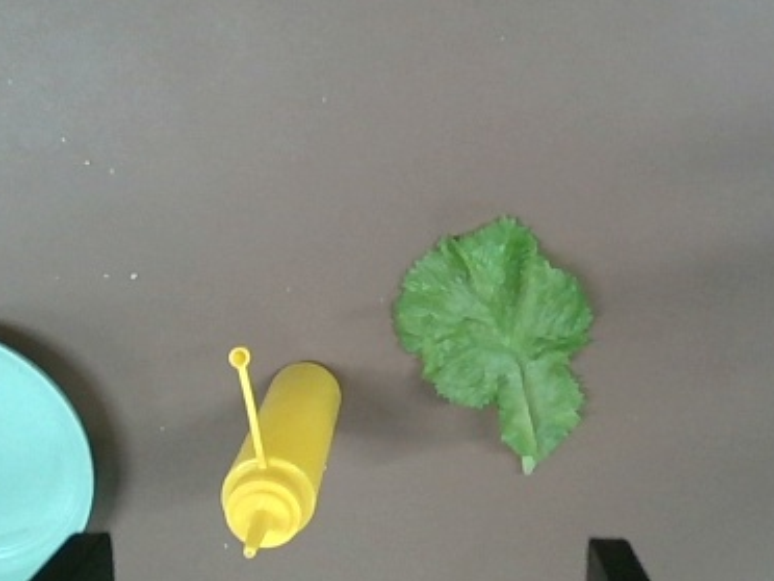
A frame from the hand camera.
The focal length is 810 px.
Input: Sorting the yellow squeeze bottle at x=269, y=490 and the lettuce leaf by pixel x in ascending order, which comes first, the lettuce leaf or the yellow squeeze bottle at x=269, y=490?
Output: the yellow squeeze bottle
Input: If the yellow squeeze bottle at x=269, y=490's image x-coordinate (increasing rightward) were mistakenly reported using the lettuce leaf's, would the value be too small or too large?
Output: too large
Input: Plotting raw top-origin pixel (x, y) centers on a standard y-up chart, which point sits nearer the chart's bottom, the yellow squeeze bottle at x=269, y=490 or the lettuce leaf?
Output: the lettuce leaf
